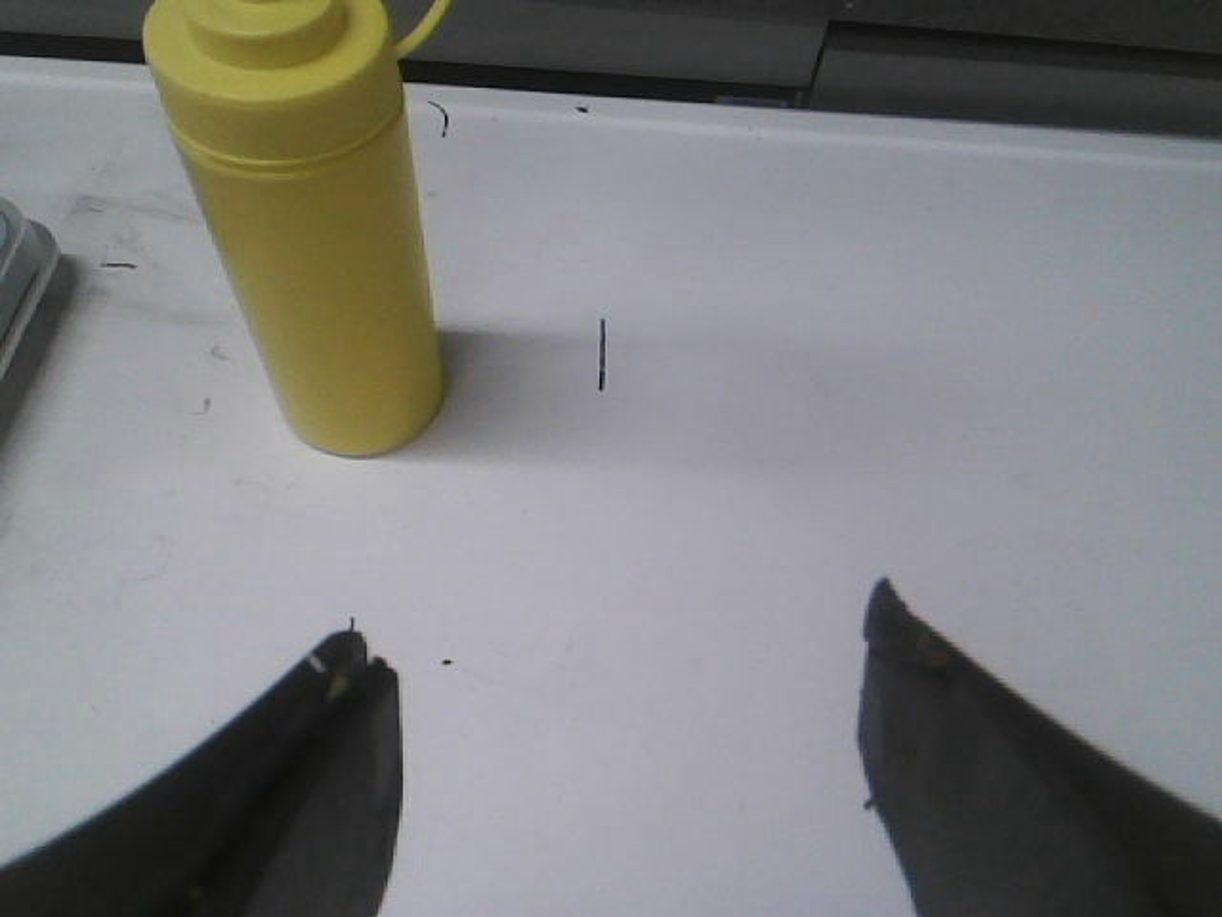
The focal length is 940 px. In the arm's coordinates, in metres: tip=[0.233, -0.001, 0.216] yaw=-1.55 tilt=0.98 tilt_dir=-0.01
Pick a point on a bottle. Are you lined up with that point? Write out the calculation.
Bottle: at (281, 90)
Going straight down, the gripper lands: below the image
Error right in the image ≈ -0.079 m
Error up in the image ≈ 0.158 m
Image right, in the arm's axes = (cos(yaw), sin(yaw)) = (cos(-1.55), sin(-1.55)) = (0.021, -1.000)
Image up, in the arm's axes = (-sin(yaw), cos(yaw)) = (1.000, 0.021)
Move = error right × image right + error up × image up = -0.079 × (0.021, -1.000) + 0.158 × (1.000, 0.021) = (0.156, 0.082) m
Target = tip + move = (0.233, -0.001) + (0.156, 0.082) = (0.389, 0.081) m
Length of the move = √(0.156² + 0.082²) = 0.176 m
Lined up (within 0.02 m)? 0.176 ≥ 0.02, so no
